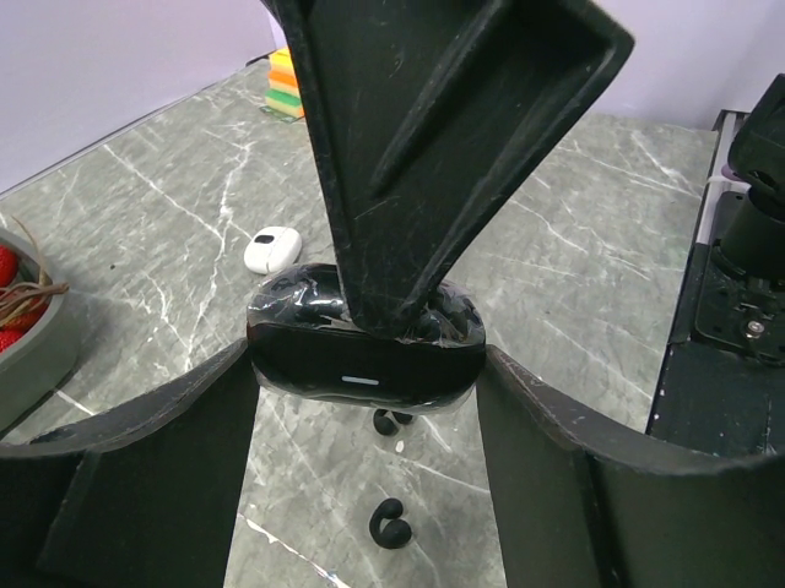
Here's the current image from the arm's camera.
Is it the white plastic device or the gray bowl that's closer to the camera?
gray bowl
